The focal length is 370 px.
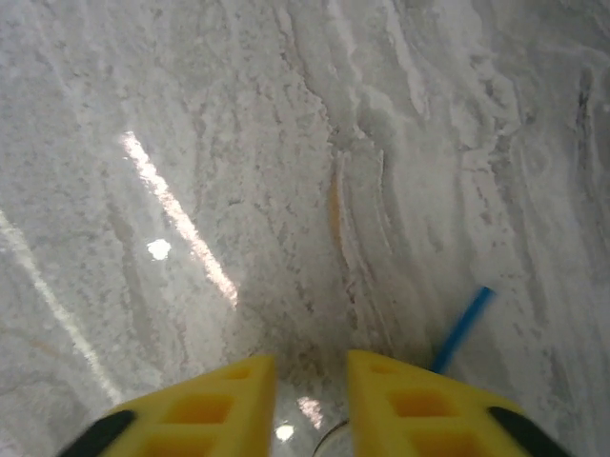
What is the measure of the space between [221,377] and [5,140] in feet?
0.280

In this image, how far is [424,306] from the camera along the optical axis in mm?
89

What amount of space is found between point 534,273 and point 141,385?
4.16 inches

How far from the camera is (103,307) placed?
0.333ft

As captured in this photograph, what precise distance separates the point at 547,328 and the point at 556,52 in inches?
2.39

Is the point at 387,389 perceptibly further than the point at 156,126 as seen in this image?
No

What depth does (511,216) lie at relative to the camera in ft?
0.272

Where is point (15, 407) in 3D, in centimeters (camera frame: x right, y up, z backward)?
(-8.7, -5.4, -11.1)

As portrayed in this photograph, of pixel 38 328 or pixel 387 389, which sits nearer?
pixel 387 389

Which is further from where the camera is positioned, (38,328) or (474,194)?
(38,328)

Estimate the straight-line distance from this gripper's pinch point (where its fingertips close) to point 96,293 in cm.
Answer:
6.2

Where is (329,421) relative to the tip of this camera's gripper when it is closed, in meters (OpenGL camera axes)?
(0.005, -0.015, -0.004)

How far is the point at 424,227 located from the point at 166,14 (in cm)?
7.8

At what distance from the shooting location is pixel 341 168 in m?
0.087

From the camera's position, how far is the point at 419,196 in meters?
0.085

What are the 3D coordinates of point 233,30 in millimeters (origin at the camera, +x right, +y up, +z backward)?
(-17, 46, -85)

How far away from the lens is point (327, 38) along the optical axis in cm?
8.3

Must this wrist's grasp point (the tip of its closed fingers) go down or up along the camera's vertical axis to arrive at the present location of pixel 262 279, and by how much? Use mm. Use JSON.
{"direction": "up", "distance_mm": 23}

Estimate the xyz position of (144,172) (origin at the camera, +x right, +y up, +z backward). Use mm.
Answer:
(-41, 14, -94)

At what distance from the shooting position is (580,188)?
0.080 metres

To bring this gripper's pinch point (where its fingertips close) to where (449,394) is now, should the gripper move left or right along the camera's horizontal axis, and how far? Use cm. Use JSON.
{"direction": "right", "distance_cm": 2.5}

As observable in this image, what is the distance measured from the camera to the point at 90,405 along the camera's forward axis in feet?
0.351

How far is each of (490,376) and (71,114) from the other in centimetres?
12.3

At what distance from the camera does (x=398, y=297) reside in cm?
8.9
